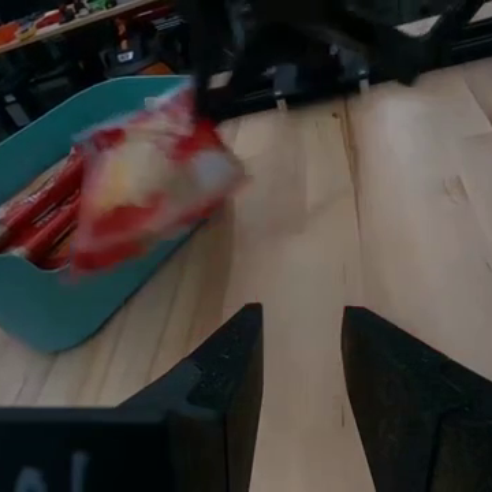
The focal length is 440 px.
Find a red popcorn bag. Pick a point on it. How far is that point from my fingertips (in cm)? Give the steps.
Where the fingertips would meet: at (310, 328), depth ≈ 11.0 cm
Red popcorn bag: at (164, 170), depth ≈ 23.5 cm
Forward = object depth − fingertip depth = 23.5 − 11.0 = 12.5 cm
Right of the fingertips ≈ -6.6 cm
Down from the fingertips ≈ -6.2 cm
Distance = √(forward² + right² + down²) = √(12.5² + (-6.6)² + (-6.2)²) = 15.4 cm
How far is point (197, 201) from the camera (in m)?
0.23
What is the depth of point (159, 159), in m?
0.24
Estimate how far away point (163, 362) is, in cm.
32.9
